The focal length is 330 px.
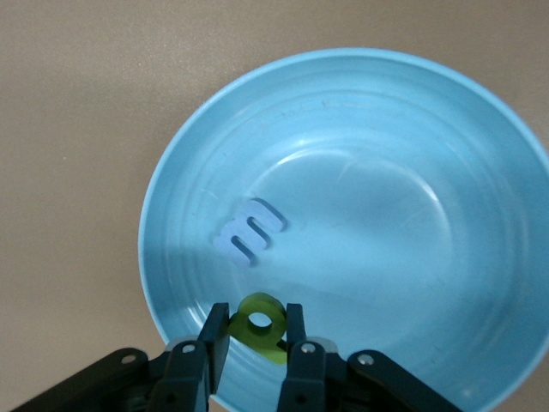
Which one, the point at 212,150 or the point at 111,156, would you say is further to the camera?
the point at 111,156

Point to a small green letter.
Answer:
(259, 321)

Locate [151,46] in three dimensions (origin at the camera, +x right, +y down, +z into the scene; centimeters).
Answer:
(-6.5, -8.5, 17.2)

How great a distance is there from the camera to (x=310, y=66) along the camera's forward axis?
0.142 m

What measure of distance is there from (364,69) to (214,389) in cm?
14.5

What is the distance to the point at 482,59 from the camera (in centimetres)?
15.4

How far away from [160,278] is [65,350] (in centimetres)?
11.0

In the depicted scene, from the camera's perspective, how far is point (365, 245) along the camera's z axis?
0.569ft

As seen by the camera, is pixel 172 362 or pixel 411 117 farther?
pixel 411 117

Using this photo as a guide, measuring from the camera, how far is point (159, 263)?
0.574 feet

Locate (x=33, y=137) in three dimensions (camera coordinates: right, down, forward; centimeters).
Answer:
(-14.1, -4.2, 19.1)

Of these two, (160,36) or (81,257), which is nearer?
(160,36)

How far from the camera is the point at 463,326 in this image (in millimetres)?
171

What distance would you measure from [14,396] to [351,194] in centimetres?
27.4

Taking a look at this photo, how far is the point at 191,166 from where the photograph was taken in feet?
0.548

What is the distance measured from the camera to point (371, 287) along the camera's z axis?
178mm

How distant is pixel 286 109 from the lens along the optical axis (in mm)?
161

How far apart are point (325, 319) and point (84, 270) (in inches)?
5.93
